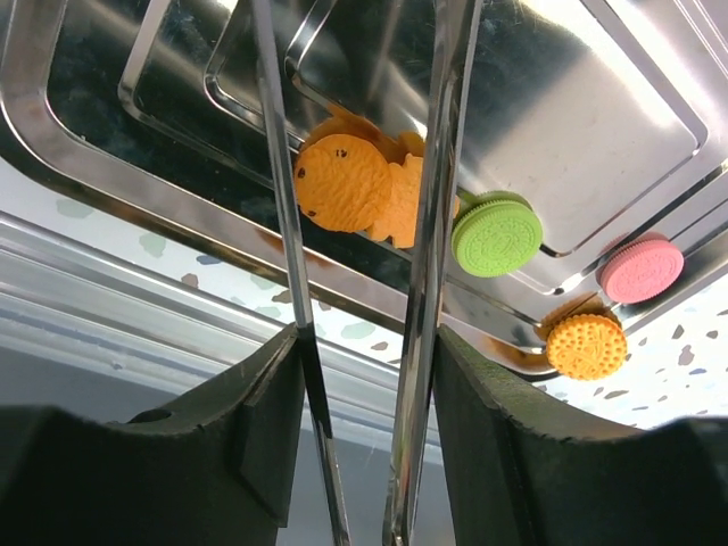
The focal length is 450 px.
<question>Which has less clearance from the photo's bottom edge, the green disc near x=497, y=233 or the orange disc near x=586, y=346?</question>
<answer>the orange disc</answer>
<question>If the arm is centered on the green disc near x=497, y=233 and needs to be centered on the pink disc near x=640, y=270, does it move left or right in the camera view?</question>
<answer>right</answer>
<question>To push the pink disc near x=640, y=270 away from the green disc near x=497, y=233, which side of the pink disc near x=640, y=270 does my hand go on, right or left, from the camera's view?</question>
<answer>left</answer>
